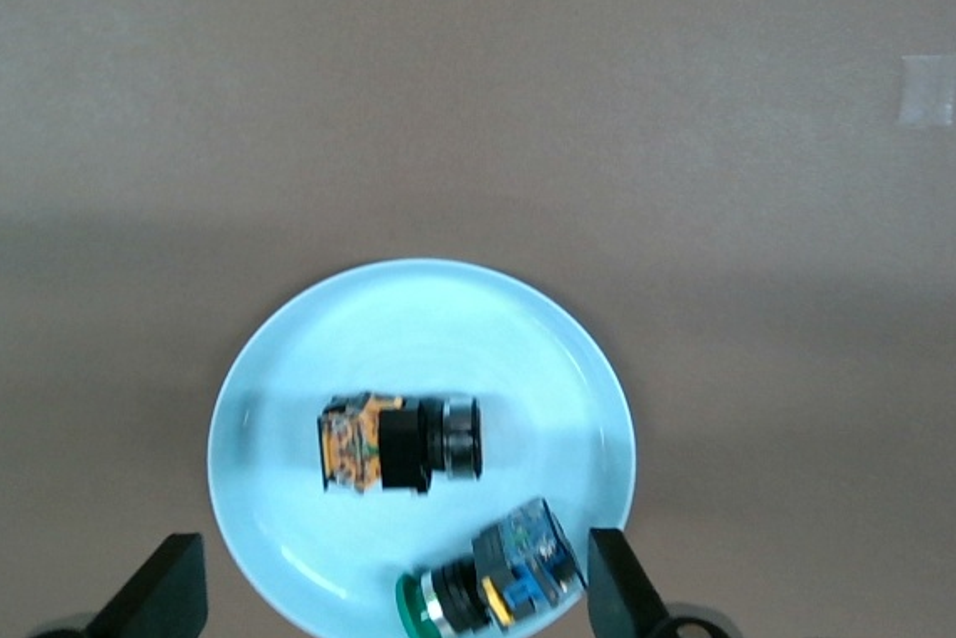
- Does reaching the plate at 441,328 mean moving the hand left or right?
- Looks like right.
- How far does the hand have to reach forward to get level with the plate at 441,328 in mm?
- 128 mm more.
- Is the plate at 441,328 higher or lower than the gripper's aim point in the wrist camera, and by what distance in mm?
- Looks like 38 mm up.
